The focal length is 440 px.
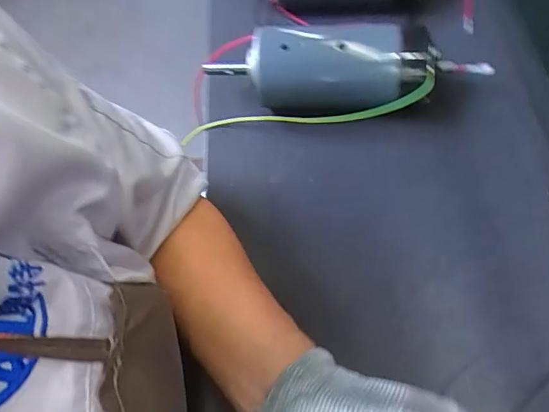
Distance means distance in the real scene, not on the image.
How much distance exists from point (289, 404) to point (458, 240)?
0.692 feet

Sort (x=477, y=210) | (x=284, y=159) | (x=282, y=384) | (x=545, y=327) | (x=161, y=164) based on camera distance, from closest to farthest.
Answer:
1. (x=282, y=384)
2. (x=161, y=164)
3. (x=545, y=327)
4. (x=477, y=210)
5. (x=284, y=159)

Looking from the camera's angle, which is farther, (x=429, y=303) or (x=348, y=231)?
(x=348, y=231)

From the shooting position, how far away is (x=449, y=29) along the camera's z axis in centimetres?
44.3

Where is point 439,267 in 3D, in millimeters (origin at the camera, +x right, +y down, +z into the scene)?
(134, 50, 349)

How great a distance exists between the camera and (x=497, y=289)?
0.335 metres

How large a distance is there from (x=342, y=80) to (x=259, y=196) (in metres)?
0.129

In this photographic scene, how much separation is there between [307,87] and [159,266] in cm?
21.8

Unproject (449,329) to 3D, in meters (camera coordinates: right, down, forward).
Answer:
(0.133, 0.094, 0.326)

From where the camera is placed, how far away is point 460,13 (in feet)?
1.477

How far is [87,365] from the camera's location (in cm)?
17.9

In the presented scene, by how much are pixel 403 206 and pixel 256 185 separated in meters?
0.137

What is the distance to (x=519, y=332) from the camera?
31.9 cm

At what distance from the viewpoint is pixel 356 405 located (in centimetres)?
21.2

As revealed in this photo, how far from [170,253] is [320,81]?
210mm

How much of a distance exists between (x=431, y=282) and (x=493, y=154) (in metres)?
0.129

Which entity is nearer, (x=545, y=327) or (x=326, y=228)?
(x=545, y=327)

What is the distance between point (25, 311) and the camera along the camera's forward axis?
172 millimetres

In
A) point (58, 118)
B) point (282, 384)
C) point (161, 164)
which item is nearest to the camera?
point (58, 118)

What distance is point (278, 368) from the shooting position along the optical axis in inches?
9.40

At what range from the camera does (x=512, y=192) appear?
36.0 centimetres

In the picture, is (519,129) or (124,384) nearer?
(124,384)

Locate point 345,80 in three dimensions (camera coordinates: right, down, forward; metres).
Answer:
(0.064, -0.113, 0.393)
